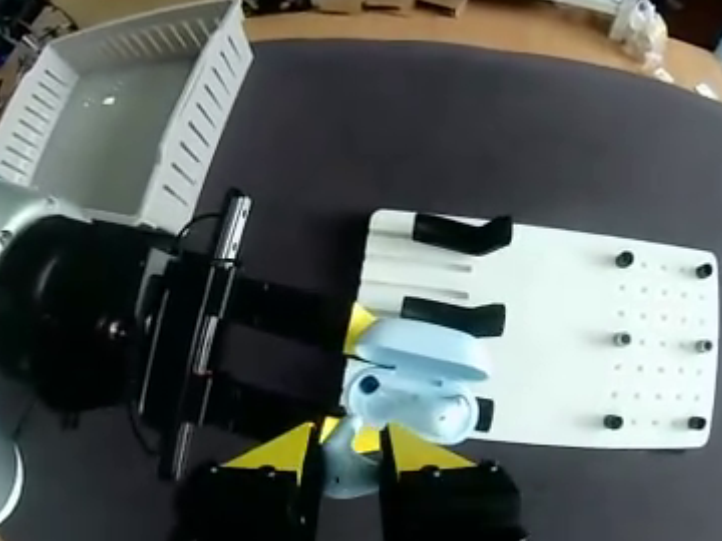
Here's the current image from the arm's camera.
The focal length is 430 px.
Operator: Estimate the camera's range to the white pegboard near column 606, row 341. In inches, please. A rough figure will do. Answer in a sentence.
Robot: The white pegboard near column 606, row 341 lies at roughly 11 in from the camera.
